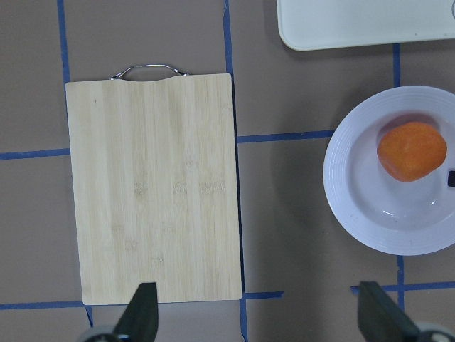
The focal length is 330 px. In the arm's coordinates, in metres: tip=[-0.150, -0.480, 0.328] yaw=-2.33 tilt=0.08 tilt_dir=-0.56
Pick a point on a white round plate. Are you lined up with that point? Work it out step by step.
White round plate: pixel (399, 217)
Spot straight below the gripper: (243, 204)
Error right in the picture ≈ 0.227 m
Error up in the picture ≈ -0.023 m
Picture right, in the arm's axes = (cos(yaw), sin(yaw)) = (cos(-2.33), sin(-2.33)) = (-0.688, -0.725)
Picture up, in the arm's axes = (-sin(yaw), cos(yaw)) = (0.725, -0.688)
Move = error right × picture right + error up × picture up = 0.227 × (-0.688, -0.725) + (-0.023) × (0.725, -0.688) = (-0.173, -0.149) m
New position = tip + move = (-0.150, -0.480) + (-0.173, -0.149) = (-0.323, -0.629) m
Distance to move = √((-0.173)² + (-0.149)²) = 0.228 m
Lined up (within 0.02 m)? 0.228 ≥ 0.02, so no
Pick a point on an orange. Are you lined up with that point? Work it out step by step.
Orange: pixel (413, 149)
Spot straight below the gripper: (243, 204)
Error right in the picture ≈ 0.221 m
Error up in the picture ≈ 0.075 m
Picture right, in the arm's axes = (cos(yaw), sin(yaw)) = (cos(-2.33), sin(-2.33)) = (-0.688, -0.725)
Picture up, in the arm's axes = (-sin(yaw), cos(yaw)) = (0.725, -0.688)
Move = error right × picture right + error up × picture up = 0.221 × (-0.688, -0.725) + 0.075 × (0.725, -0.688) = (-0.098, -0.212) m
New position = tip + move = (-0.150, -0.480) + (-0.098, -0.212) = (-0.248, -0.692) m
Distance to move = √((-0.098)² + (-0.212)²) = 0.234 m
Lined up (within 0.02 m)? 0.234 ≥ 0.02, so no
